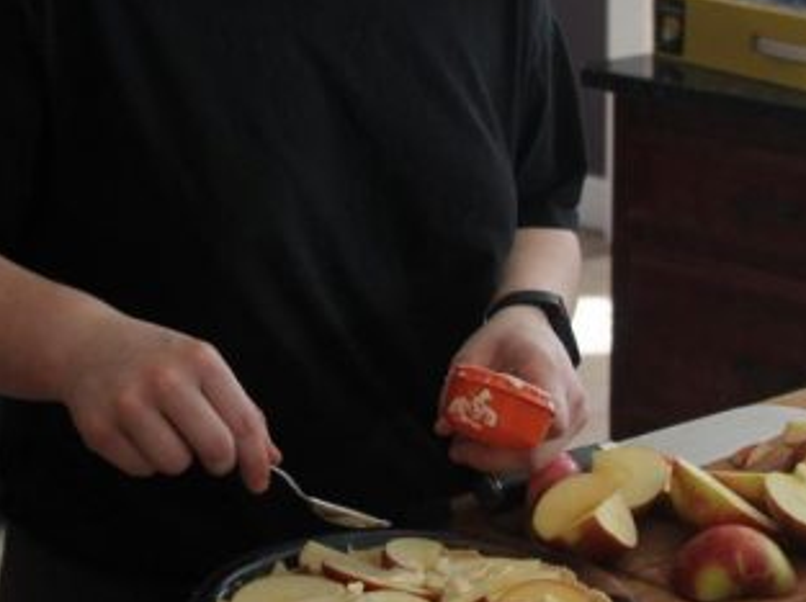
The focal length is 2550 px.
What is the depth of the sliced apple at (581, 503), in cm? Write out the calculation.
Edges: (536, 537), (605, 476)
Real size ≈ 5.6 cm
Size in the image = sqrt((605 - 536)^2 + (537 - 476)^2) = 92 px
Distance = focal length * real size / size in the image = 2550 * 5.6 / 92 = 155.2 cm
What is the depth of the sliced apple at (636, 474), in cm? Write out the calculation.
Edges: (592, 470), (671, 470)
Real size ≈ 4.9 cm
Size in the image = 671 - 592 = 79 px
Distance = focal length * real size / size in the image = 2550 * 4.9 / 79 = 158.2 cm
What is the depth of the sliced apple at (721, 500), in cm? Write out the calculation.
Edges: (670, 462), (772, 530)
Real size ≈ 7.3 cm
Size in the image = sqrt((772 - 670)^2 + (530 - 462)^2) = 123 px
Distance = focal length * real size / size in the image = 2550 * 7.3 / 123 = 151.3 cm
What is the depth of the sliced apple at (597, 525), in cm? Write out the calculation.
Edges: (574, 554), (631, 508)
Real size ≈ 4.4 cm
Size in the image = sqrt((631 - 574)^2 + (554 - 508)^2) = 73 px
Distance = focal length * real size / size in the image = 2550 * 4.4 / 73 = 153.7 cm
